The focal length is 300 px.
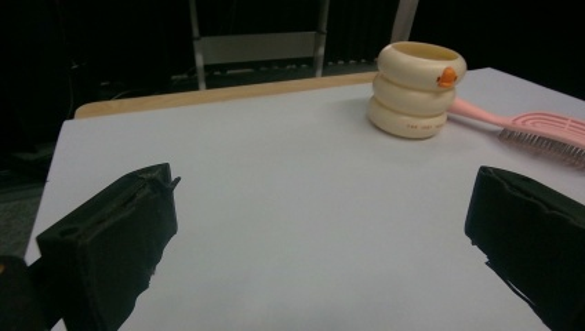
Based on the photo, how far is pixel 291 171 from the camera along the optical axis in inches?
12.36

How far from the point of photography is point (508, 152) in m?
0.375

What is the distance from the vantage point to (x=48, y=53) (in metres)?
1.164

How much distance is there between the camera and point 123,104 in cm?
45.2

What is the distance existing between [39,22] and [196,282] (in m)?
1.399

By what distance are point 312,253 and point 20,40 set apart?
1.442 meters

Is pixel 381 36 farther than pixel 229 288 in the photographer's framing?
Yes

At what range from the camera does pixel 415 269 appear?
22.6 cm

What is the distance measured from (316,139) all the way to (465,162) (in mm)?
176

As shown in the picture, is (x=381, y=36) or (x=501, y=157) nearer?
(x=501, y=157)

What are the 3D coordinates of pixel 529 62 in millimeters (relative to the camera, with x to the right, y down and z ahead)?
(769, -336, 965)

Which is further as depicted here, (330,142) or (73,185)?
(330,142)

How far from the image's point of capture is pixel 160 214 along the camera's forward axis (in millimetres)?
80

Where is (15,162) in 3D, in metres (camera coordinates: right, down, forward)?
(-1.105, -0.016, 1.188)

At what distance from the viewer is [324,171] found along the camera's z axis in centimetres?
31.8

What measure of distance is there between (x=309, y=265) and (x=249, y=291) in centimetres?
4.8

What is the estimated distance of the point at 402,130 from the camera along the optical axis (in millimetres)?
374

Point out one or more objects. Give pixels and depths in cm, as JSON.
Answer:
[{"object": "cup", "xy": [417, 88], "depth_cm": 34.5}, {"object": "pink brush", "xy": [544, 130], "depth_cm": 36.0}]
